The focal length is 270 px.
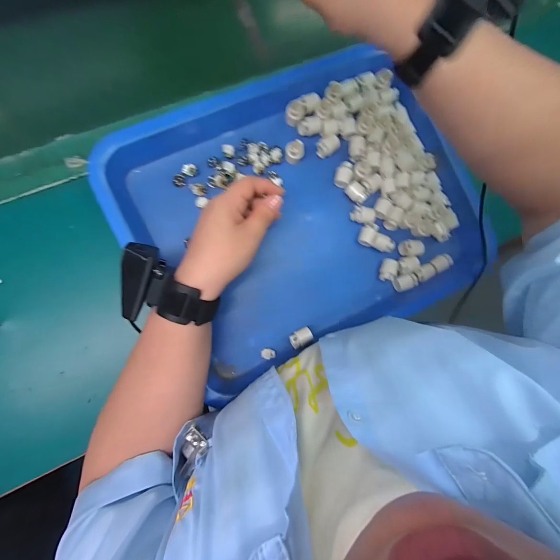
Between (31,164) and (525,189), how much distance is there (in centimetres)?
52.6

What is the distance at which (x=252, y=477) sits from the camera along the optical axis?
186 millimetres

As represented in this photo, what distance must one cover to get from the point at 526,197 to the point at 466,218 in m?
0.13

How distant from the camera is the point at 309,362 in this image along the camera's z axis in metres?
0.25

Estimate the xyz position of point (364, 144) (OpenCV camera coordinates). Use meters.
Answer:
(0.112, -0.181, 0.361)

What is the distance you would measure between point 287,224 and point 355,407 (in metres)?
0.23

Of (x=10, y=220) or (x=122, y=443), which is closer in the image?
(x=122, y=443)

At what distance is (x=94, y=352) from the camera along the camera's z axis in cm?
43.7

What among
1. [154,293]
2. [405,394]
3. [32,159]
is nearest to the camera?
[405,394]

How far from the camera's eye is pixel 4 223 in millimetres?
323

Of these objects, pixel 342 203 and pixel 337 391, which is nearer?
pixel 337 391

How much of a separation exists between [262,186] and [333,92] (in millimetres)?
202

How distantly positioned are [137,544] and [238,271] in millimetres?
224

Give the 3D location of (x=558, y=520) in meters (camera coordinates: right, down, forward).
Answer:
(0.109, 0.094, 0.106)

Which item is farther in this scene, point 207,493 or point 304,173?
point 304,173

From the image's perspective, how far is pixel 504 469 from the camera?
0.12 meters

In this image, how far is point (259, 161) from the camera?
347 mm

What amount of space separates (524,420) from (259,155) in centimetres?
35.4

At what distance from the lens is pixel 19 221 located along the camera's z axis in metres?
0.33

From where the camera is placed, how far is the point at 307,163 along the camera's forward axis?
36.4 cm

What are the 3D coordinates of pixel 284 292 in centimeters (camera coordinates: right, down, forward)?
(0.6, 1.7, 36.1)

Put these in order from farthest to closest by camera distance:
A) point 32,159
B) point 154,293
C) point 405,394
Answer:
point 32,159, point 154,293, point 405,394

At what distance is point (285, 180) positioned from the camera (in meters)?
0.36
